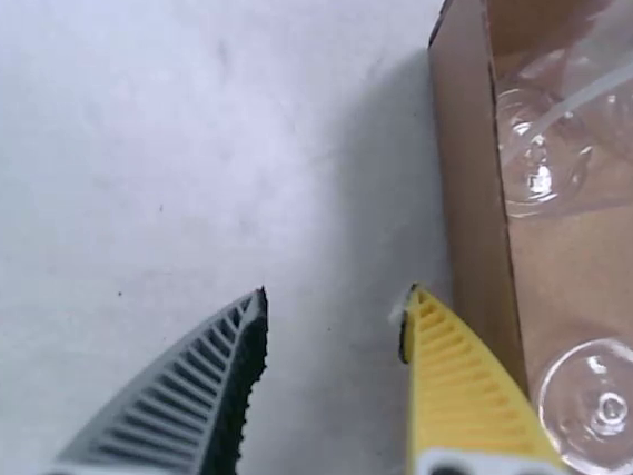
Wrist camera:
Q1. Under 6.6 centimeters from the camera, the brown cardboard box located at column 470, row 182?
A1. no

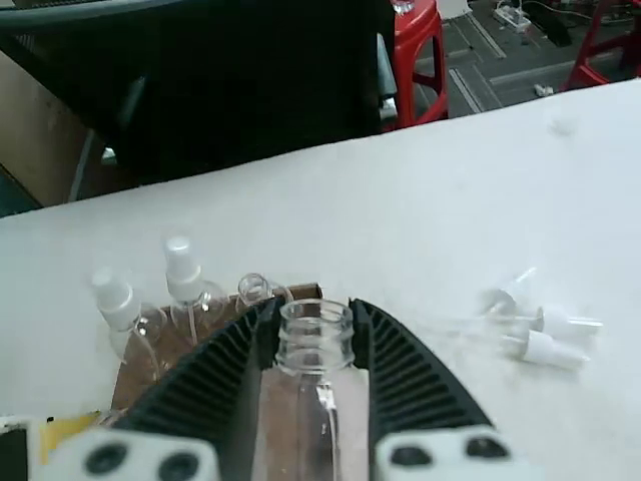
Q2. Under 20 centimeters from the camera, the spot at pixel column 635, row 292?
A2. no

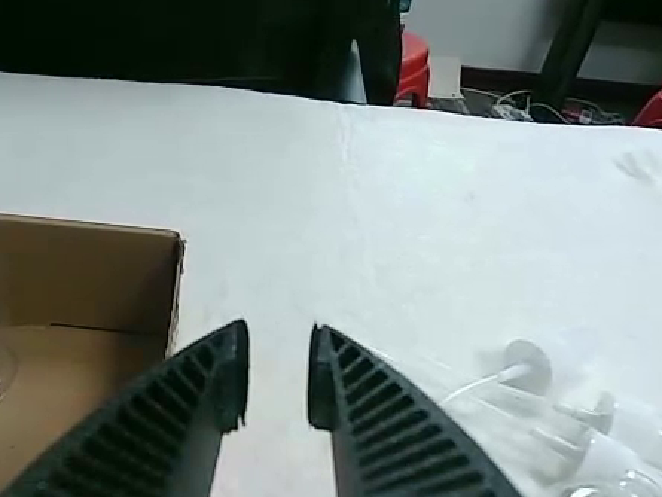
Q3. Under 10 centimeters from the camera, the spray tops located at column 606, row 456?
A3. no

